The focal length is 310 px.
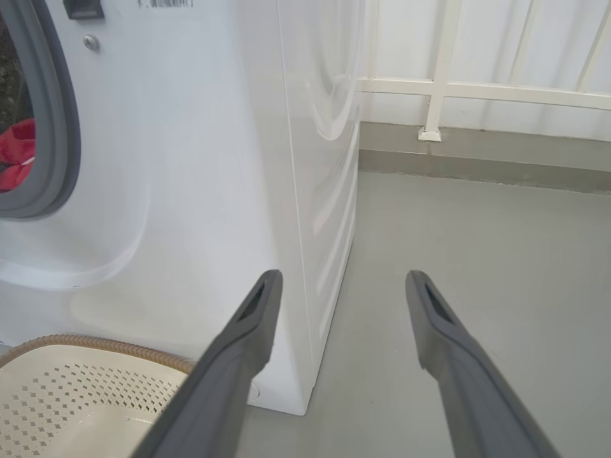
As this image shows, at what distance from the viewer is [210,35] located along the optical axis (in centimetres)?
15.5

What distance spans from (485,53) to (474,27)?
0.269 ft

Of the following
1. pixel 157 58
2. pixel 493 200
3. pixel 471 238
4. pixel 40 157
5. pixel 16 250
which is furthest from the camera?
pixel 493 200

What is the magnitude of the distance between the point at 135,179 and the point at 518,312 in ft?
2.109

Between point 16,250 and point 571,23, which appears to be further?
point 571,23

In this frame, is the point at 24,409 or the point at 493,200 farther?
the point at 493,200

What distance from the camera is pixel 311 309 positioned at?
1.203ft

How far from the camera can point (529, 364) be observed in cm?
46.3

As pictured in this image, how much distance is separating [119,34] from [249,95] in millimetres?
84

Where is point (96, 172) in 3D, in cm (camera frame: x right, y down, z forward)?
(-16.2, -4.3, 25.6)

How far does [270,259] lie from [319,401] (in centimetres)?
31.9

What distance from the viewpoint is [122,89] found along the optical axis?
8.06 inches

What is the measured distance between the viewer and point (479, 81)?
986 mm

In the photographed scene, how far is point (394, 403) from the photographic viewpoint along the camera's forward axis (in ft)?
1.423

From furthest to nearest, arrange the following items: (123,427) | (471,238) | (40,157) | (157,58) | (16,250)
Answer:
(471,238) → (123,427) → (16,250) → (40,157) → (157,58)

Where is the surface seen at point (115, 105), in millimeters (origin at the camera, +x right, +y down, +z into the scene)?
(-122, -79, 214)

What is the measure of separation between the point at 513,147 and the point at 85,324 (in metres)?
1.167

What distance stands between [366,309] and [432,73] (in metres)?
0.838

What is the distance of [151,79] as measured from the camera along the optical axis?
177mm

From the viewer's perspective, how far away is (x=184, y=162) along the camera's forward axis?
203 mm

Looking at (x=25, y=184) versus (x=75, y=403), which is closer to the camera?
(x=25, y=184)

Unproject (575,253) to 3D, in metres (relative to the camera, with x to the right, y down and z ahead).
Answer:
(0.631, 0.055, 0.666)

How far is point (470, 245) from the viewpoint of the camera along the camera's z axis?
0.719 m
